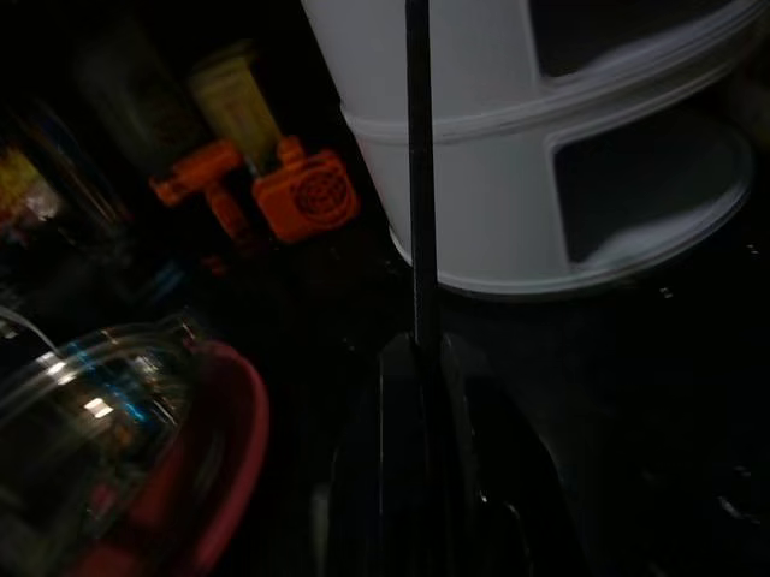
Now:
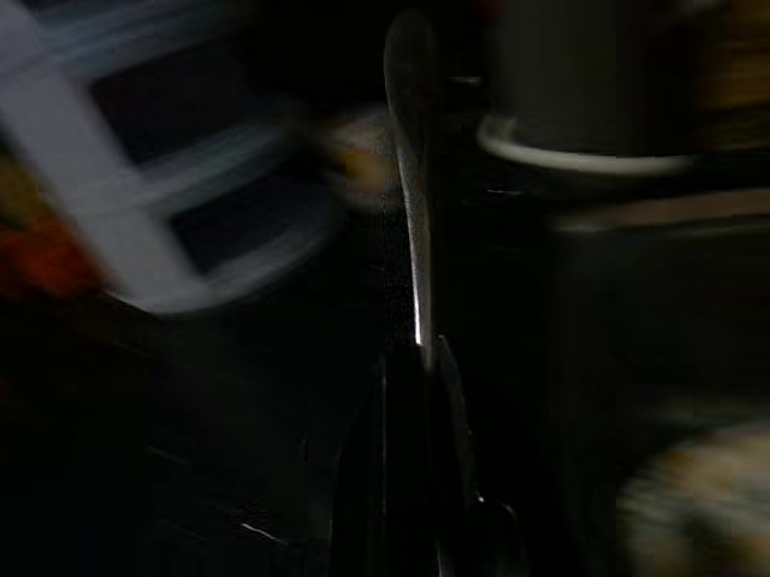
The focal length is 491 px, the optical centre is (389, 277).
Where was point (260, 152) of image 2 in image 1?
[722, 47]
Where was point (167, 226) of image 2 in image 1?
[549, 175]
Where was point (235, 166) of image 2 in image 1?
[682, 74]
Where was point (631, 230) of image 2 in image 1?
out of view
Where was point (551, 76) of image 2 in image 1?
out of view
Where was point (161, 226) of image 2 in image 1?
[541, 175]
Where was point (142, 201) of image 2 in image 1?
[525, 133]
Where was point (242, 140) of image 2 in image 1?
[700, 24]
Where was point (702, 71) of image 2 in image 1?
out of view
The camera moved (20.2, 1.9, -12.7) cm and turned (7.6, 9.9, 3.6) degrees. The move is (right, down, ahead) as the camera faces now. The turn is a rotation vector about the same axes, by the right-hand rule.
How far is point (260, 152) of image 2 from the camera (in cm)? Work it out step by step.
Same point in image 1: (722, 47)
Lens distortion: small
Without the rotation = (722, 47) rotated by (-7.6, -9.9, -3.6) degrees = (587, 123)
Shift in x = 587 - 260 = 327 px
Pixels from centre = 587 - 389 = 198 px
Depth = (focal length · move right - pixels from centre · move ahead) / shift = (491 · 20.2 - 198 · (-12.7)) / 327 = (9918.2 - (-2514.6)) / 327 = 12432.8 / 327 = 38.0 cm
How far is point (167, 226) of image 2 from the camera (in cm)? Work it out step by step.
Same point in image 1: (549, 175)
Lens distortion: small
Without the rotation = (549, 175) rotated by (-7.6, -9.9, -3.6) degrees = (453, 238)
Shift in x = 453 - 167 = 286 px
Pixels from centre = 453 - 389 = 64 px
Depth = (focal length · move right - pixels from centre · move ahead) / shift = (491 · 20.2 - 64 · (-12.7)) / 286 = (9918.2 - (-812.8)) / 286 = 10731 / 286 = 37.5 cm
